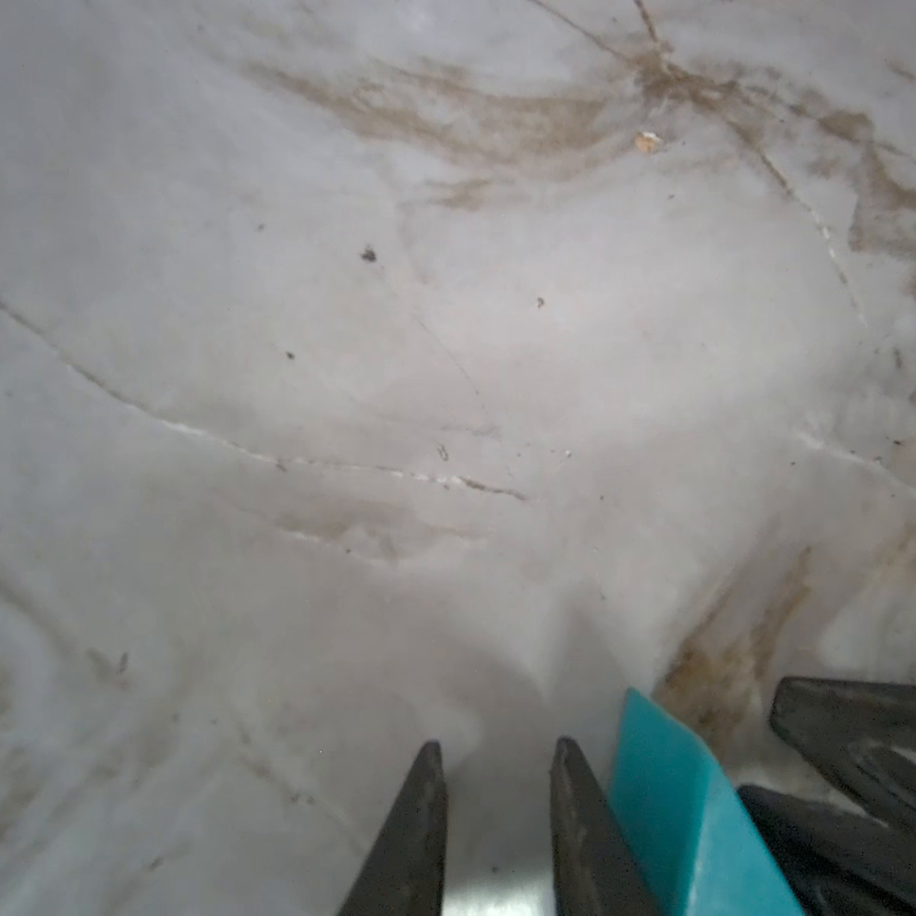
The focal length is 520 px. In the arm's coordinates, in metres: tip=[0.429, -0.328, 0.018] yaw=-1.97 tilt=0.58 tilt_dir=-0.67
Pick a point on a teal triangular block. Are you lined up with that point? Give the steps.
Teal triangular block: pixel (668, 799)
Spot straight below the gripper: (496, 760)
Gap right in the picture ≈ 0.025 m
Gap up in the picture ≈ 0.001 m
Picture right, in the arm's axes = (cos(yaw), sin(yaw)) = (cos(-1.97), sin(-1.97)) = (-0.389, -0.921)
Picture up, in the arm's axes = (-sin(yaw), cos(yaw)) = (0.921, -0.389)
Move = gap right · picture right + gap up · picture up = 0.025 · (-0.389, -0.921) + 0.001 · (0.921, -0.389) = (-0.009, -0.023) m
Target = tip + move = (0.429, -0.328) + (-0.009, -0.023) = (0.420, -0.351) m
Distance to move = √((-0.009)² + (-0.023)²) = 0.025 m
Lined up (within 0.02 m)? 0.025 ≥ 0.02, so no
